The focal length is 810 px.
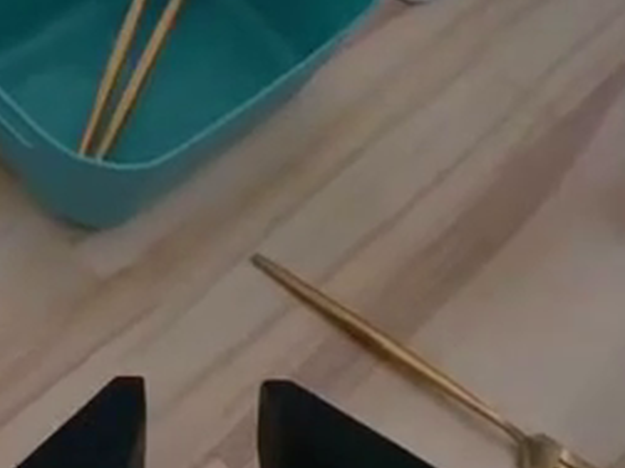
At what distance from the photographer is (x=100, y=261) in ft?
1.24

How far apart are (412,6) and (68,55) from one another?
0.23m

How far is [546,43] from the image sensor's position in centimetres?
56.0

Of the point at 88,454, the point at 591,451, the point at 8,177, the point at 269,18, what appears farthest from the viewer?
the point at 269,18

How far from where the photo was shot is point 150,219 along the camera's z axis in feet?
1.31

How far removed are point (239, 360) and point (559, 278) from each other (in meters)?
0.19

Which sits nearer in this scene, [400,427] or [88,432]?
[88,432]

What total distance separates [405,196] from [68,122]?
187 mm

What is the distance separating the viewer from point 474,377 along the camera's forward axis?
0.42 meters

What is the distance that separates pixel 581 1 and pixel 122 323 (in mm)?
398

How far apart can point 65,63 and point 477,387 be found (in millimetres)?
270

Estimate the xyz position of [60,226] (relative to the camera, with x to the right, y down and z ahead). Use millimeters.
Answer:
(-123, -4, 379)

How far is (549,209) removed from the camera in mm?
491

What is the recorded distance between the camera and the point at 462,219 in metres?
0.47

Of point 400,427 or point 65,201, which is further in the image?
point 400,427

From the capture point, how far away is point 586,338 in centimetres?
45.5

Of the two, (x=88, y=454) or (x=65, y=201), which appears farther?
(x=65, y=201)

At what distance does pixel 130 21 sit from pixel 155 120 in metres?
0.05

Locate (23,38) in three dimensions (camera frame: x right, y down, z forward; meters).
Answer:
(-0.153, -0.105, 0.412)

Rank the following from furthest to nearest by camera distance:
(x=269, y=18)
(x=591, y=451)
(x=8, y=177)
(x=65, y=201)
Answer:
(x=269, y=18), (x=591, y=451), (x=8, y=177), (x=65, y=201)

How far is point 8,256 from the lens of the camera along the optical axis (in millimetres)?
361

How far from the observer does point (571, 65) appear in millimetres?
557

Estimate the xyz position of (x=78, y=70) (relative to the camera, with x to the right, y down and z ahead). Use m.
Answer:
(-0.126, -0.088, 0.421)
